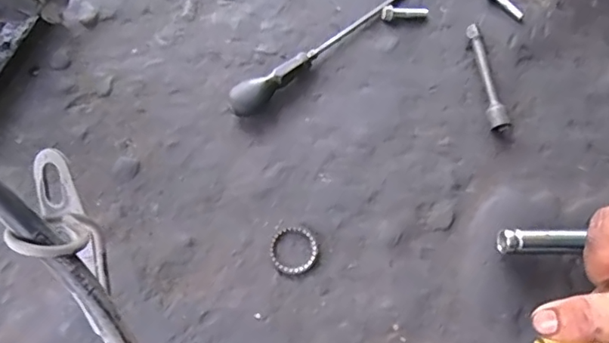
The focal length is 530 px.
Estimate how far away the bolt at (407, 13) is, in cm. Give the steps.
Edge pixels: (381, 13), (428, 13)
Physical size ≈ 5.6 cm
Size in pixels = 428 − 381 = 47 px
Depth = focal length × physical size ÷ size in pixels = 530 × 5.6 ÷ 47 = 63.1 cm
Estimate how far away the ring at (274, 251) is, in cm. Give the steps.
Edge pixels: (269, 251), (319, 251)
Physical size ≈ 5.0 cm
Size in pixels = 319 − 269 = 50 px
Depth = focal length × physical size ÷ size in pixels = 530 × 5.0 ÷ 50 = 53.0 cm
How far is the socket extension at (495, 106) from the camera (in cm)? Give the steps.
Edge pixels: (469, 25), (502, 130)
Physical size ≈ 12.4 cm
Size in pixels = √((502 − 469)² + (130 − 25)²) = 110 px
Depth = focal length × physical size ÷ size in pixels = 530 × 12.4 ÷ 110 = 59.7 cm
